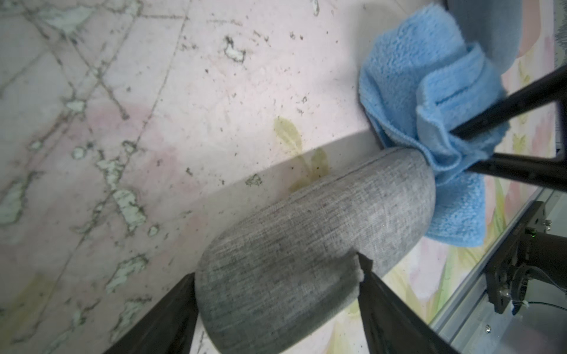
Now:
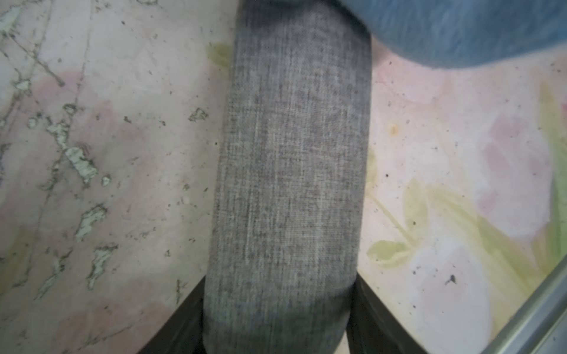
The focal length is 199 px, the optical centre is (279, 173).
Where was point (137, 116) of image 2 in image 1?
[199, 170]
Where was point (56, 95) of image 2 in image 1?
[116, 128]
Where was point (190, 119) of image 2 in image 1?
[246, 182]
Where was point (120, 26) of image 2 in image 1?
[203, 73]
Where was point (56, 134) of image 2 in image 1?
[106, 171]
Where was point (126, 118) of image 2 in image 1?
[188, 169]
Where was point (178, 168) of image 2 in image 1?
[226, 227]
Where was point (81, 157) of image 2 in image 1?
[131, 202]
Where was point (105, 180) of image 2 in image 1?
[153, 229]
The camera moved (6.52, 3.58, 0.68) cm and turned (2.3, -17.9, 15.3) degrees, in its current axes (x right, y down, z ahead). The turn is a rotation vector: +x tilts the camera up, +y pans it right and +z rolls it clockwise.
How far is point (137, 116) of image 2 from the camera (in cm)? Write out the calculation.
Same point in image 1: (199, 170)
Lens distortion: small
Corrected for the turn = (199, 170) rotated by (-2.3, 17.9, -15.3) degrees = (267, 190)
Parallax in x = 267 - 137 = 130 px
Pixels from centre = 267 - 279 = -12 px
Depth = (focal length * move right - pixels from centre * move ahead) / parallax = (199 * 6.52 - (-12) * 0.68) / 130 = (1297.48 - (-8.16)) / 130 = 1305.64 / 130 = 10.0 cm
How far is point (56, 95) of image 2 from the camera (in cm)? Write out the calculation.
Same point in image 1: (116, 128)
Lens distortion: small
Corrected for the turn = (116, 128) rotated by (-2.3, 17.9, -15.3) degrees = (197, 173)
Parallax in x = 197 - 56 = 141 px
Pixels from centre = 197 - 279 = -82 px
Depth = (focal length * move right - pixels from centre * move ahead) / parallax = (199 * 6.52 - (-82) * 0.68) / 141 = (1297.48 - (-55.76)) / 141 = 1353.24 / 141 = 9.6 cm
